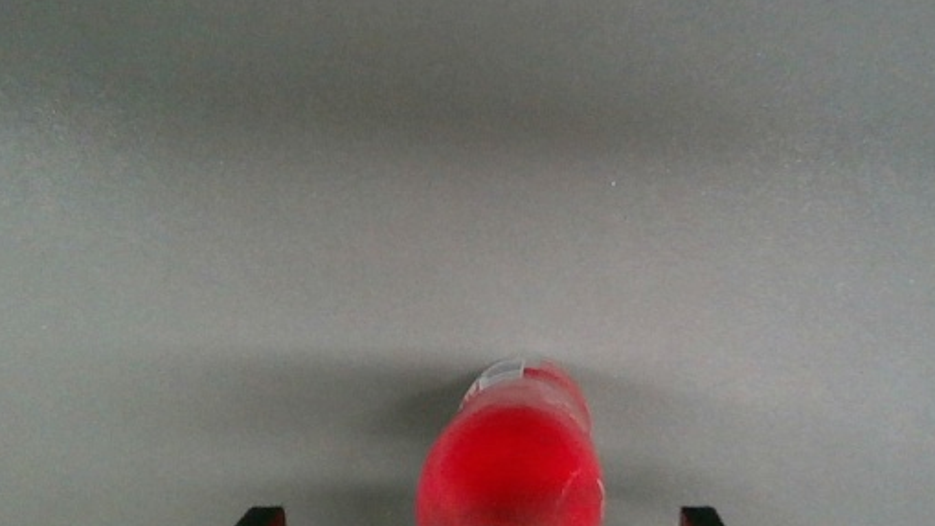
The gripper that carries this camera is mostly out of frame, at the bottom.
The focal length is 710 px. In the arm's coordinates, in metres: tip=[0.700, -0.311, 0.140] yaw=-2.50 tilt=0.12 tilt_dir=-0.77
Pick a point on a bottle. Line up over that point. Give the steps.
Bottle: at (513, 490)
Spot straight below the gripper: (474, 523)
Offset right in the image ≈ 0.009 m
Offset up in the image ≈ 0.007 m
Image right, in the arm's axes = (cos(yaw), sin(yaw)) = (cos(-2.50), sin(-2.50)) = (-0.801, -0.598)
Image up, in the arm's axes = (-sin(yaw), cos(yaw)) = (0.598, -0.801)
Move = offset right * image right + offset up * image up = 0.009 * (-0.801, -0.598) + 0.007 * (0.598, -0.801) = (-0.003, -0.011) m
Goal = tip + move = (0.700, -0.311) + (-0.003, -0.011) = (0.697, -0.322) m
Length of the move = sqrt((-0.003)^2 + (-0.011)^2) = 0.011 m
Lined up already (within 0.02 m)? 0.011 < 0.02, so yes
